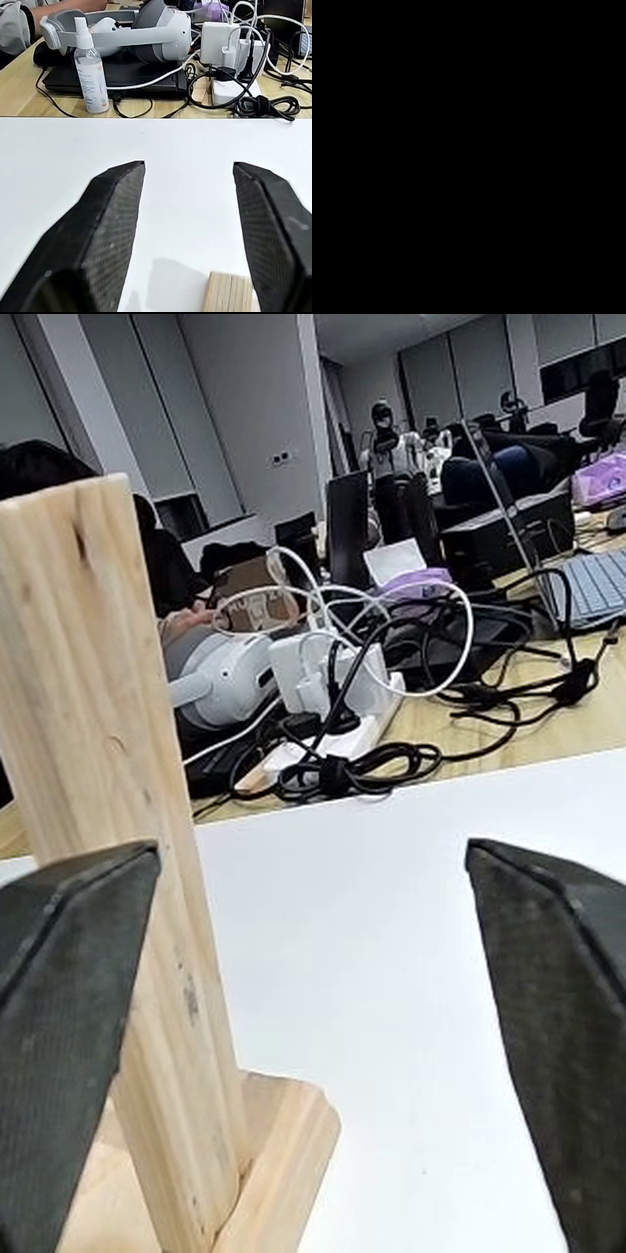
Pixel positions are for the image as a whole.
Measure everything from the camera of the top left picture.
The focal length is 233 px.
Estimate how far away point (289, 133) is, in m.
0.393
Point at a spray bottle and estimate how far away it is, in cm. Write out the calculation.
Location: (91, 62)
Edge pixels: (76, 67), (101, 62)
Apparent size = sqrt((101 - 76)^2 + (67 - 62)^2) = 25 px
Physical size: about 3.9 cm
Depth = focal length * physical size / apparent size = 233 * 3.9 / 25 = 36.3 cm
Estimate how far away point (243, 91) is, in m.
0.431
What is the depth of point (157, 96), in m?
0.454
